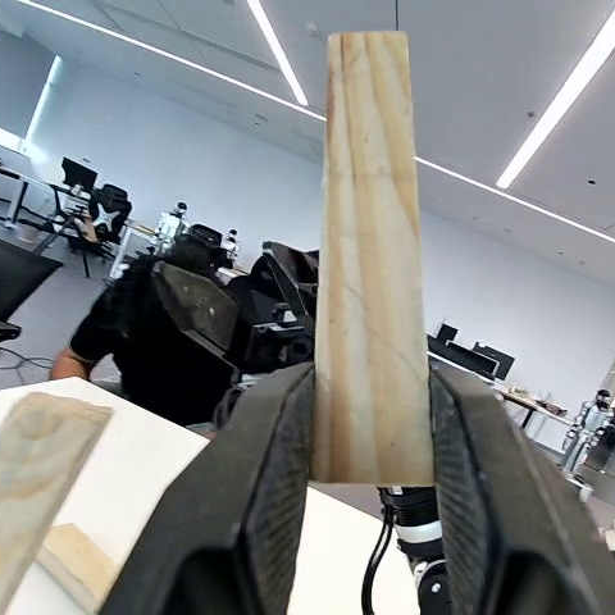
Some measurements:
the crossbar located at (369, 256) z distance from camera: 0.102 metres
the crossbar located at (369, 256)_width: 0.026 metres
